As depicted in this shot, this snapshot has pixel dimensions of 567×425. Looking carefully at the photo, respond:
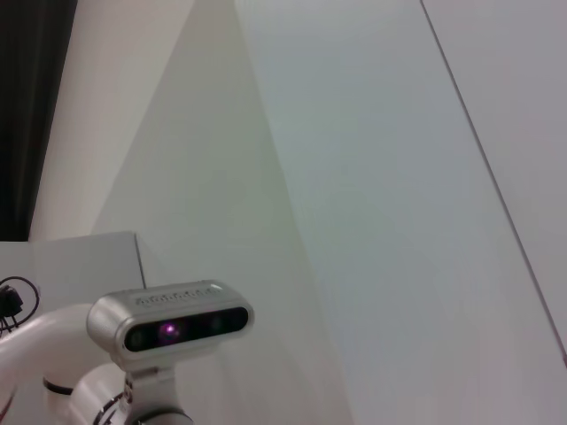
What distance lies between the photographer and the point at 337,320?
2.828 ft

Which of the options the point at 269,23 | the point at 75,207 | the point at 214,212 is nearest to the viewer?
the point at 269,23

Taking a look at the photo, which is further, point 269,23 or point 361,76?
point 269,23

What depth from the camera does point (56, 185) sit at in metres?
3.722

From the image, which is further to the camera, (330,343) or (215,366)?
(215,366)

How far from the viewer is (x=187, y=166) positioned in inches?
63.71

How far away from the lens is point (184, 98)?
1603mm

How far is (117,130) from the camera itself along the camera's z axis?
2.304m

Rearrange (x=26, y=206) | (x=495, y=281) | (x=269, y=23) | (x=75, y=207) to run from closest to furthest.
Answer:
(x=495, y=281) → (x=269, y=23) → (x=75, y=207) → (x=26, y=206)

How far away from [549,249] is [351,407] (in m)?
0.425

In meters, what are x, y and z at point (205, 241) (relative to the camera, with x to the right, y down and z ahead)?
(-0.240, 0.077, 1.541)

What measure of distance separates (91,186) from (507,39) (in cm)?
250.8

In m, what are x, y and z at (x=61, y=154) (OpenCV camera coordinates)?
(-1.478, -0.390, 3.513)

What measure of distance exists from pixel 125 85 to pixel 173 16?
0.600 m

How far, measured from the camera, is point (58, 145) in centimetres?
365.6

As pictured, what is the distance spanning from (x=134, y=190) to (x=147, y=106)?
0.372m

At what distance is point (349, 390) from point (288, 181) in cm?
38.3

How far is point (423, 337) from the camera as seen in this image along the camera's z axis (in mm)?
694

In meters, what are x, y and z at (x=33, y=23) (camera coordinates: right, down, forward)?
(-1.660, -1.240, 3.509)

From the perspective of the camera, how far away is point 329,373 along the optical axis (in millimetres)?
1104

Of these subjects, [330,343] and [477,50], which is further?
[330,343]

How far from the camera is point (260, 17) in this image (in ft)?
3.569

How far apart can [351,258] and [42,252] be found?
1578mm
